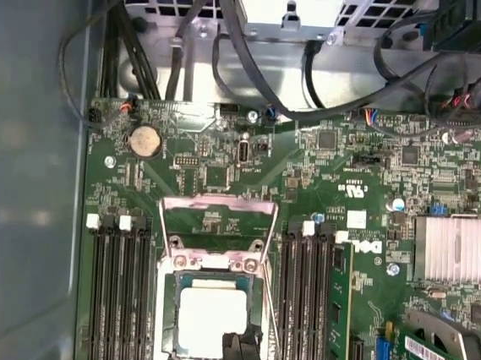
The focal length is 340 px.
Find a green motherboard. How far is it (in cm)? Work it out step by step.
Location: (326, 202)
Edges: (82, 252), (432, 252)
Span in the image = 432 - 82 = 350 px
True span ~ 23.1 cm
Depth = focal length * true span / span in the image = 340 * 23.1 / 350 = 22.4 cm
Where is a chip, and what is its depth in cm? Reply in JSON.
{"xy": [326, 137], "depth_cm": 22.9}
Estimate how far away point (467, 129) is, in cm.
22.9
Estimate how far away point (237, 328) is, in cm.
21.5
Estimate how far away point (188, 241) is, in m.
0.23
